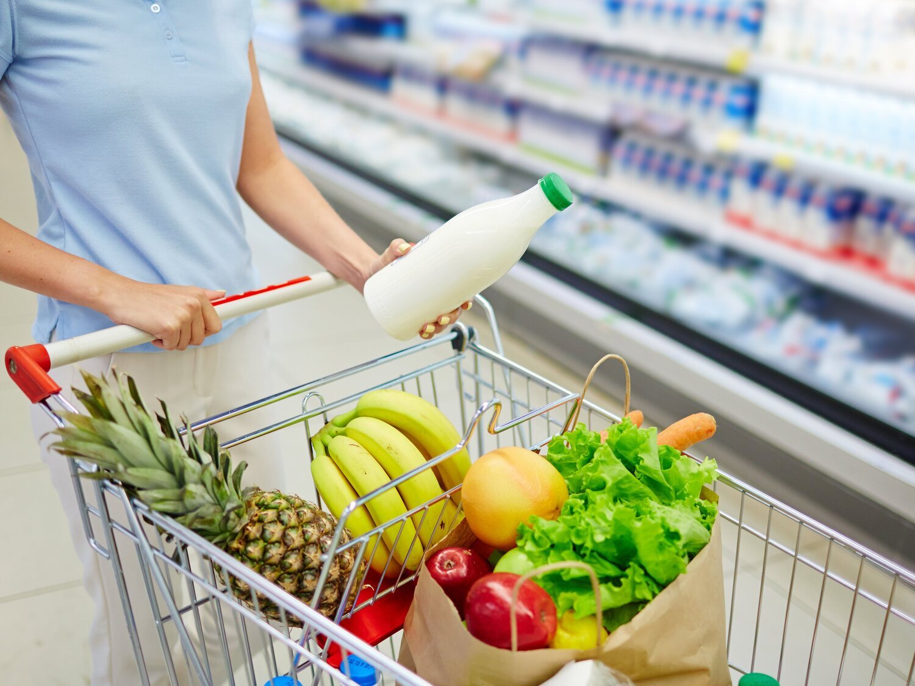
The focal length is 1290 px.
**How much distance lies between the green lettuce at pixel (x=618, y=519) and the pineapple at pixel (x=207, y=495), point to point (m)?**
approx. 0.368 m

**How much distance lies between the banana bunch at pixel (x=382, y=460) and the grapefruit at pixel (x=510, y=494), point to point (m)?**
approx. 0.184 m

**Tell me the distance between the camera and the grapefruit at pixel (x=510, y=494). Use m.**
approx. 1.157 m

